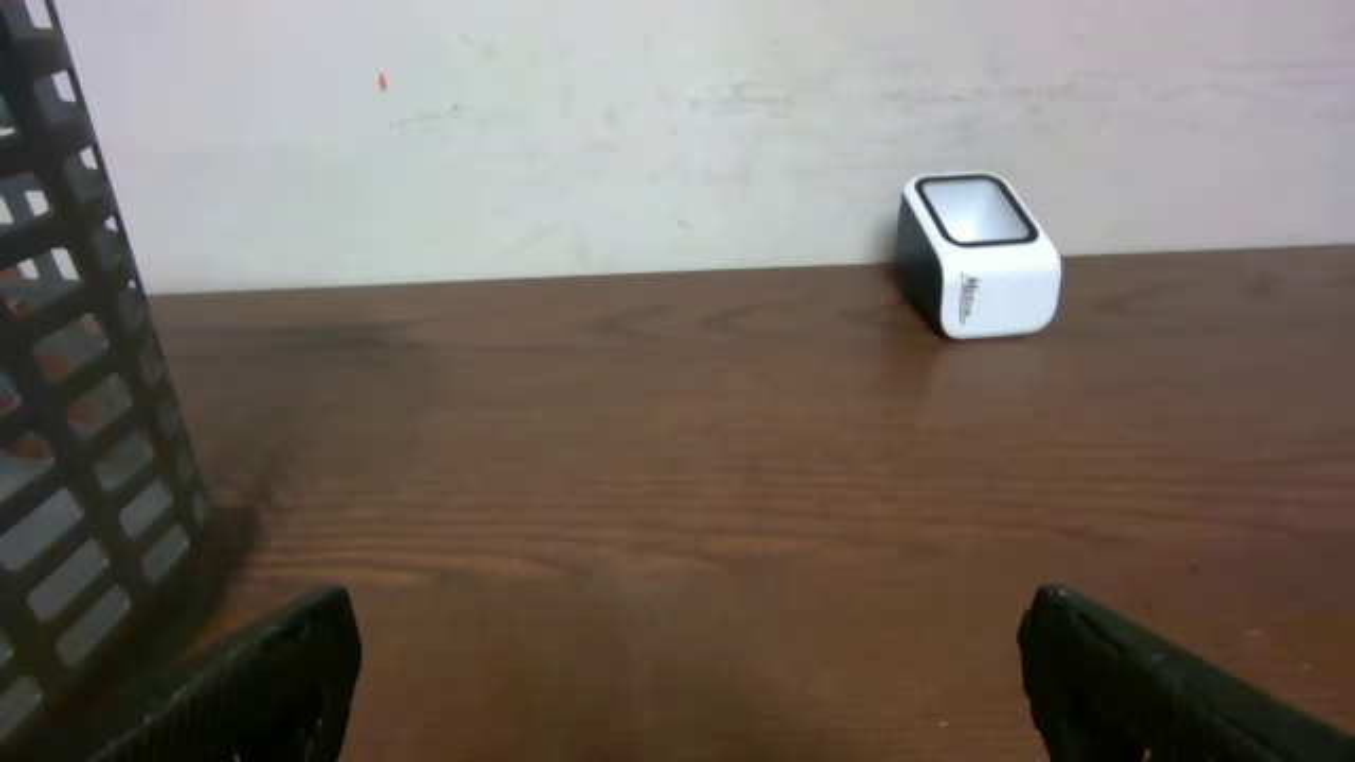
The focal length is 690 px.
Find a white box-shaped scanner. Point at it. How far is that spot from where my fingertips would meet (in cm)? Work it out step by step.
Where the fingertips would meet: at (677, 626), depth ≈ 9.5 cm
White box-shaped scanner: at (977, 252), depth ≈ 47.6 cm
Forward = object depth − fingertip depth = 47.6 − 9.5 = 38.1 cm
Right of the fingertips ≈ 20.4 cm
Down from the fingertips ≈ -12.4 cm
Total distance = √(forward² + right² + down²) = √(38.1² + 20.4² + (-12.4)²) = 45.0 cm
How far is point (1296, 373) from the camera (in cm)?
44.6
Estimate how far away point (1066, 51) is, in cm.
53.6
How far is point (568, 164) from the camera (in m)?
0.571
